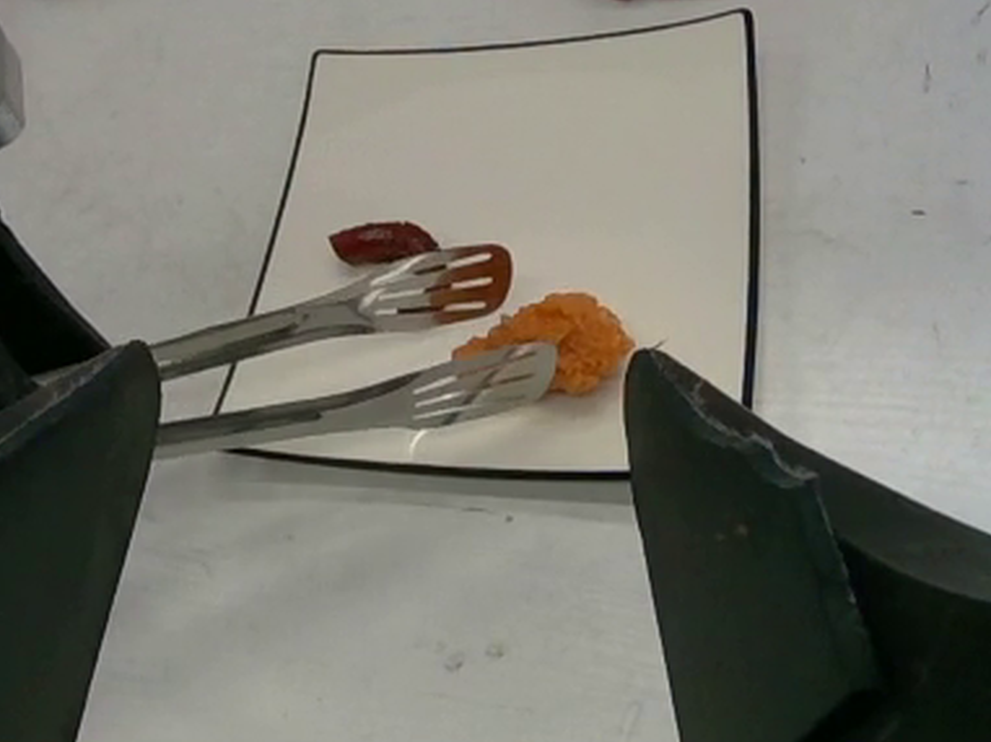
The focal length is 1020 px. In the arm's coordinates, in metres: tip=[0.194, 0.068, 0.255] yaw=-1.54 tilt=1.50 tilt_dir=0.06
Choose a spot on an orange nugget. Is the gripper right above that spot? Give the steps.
Orange nugget: pixel (590, 338)
Where the gripper would land: (628, 700)
Offset right in the picture ≈ 0.004 m
Offset up in the picture ≈ 0.115 m
Picture right, in the arm's axes = (cos(yaw), sin(yaw)) = (cos(-1.54), sin(-1.54)) = (0.031, -1.000)
Picture up, in the arm's axes = (-sin(yaw), cos(yaw)) = (1.000, 0.031)
Move = offset right · picture right + offset up · picture up = 0.004 · (0.031, -1.000) + 0.115 · (1.000, 0.031) = (0.115, 0.000) m
Target = tip + move = (0.194, 0.068) + (0.115, 0.000) = (0.309, 0.068) m
Distance to move = √(0.115² + 0.000²) = 0.115 m
Lined up (within 0.02 m)? 0.115 ≥ 0.02, so no
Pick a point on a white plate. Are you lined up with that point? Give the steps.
White plate: pixel (600, 156)
Where the gripper would land: (628, 700)
Offset right in the picture ≈ 0.012 m, ignoring height (the point only appears left of the landing spot because of the viewpoint)
Offset up in the picture ≈ 0.221 m
Picture right, in the arm's axes = (cos(yaw), sin(yaw)) = (cos(-1.54), sin(-1.54)) = (0.031, -1.000)
Picture up, in the arm's axes = (-sin(yaw), cos(yaw)) = (1.000, 0.031)
Move = offset right · picture right + offset up · picture up = 0.012 · (0.031, -1.000) + 0.221 · (1.000, 0.031) = (0.221, -0.005) m
Target = tip + move = (0.194, 0.068) + (0.221, -0.005) = (0.415, 0.063) m
Distance to move = √(0.221² + (-0.005)²) = 0.221 m
Lined up (within 0.02 m)? 0.221 ≥ 0.02, so no
